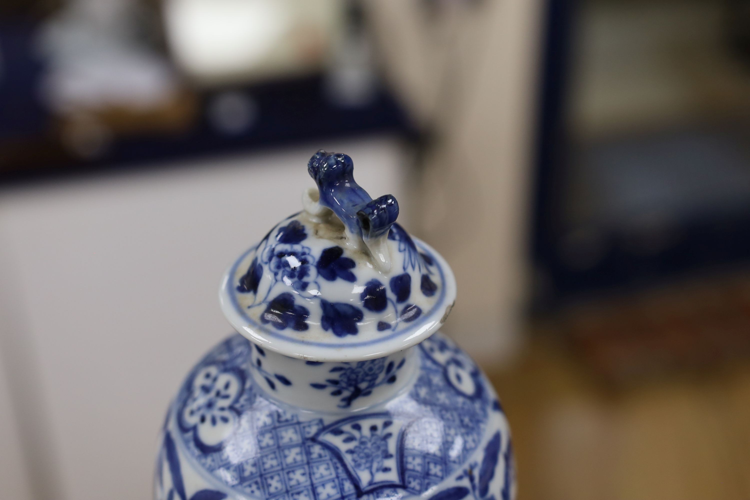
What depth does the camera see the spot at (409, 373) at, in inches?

Roughly 19.6 in

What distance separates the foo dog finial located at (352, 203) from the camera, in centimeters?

Roughly 45.0 cm

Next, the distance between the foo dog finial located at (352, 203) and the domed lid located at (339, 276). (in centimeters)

Roughly 3.0 cm

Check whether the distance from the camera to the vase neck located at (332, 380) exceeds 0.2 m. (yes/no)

Yes

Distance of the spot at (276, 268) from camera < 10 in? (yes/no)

No

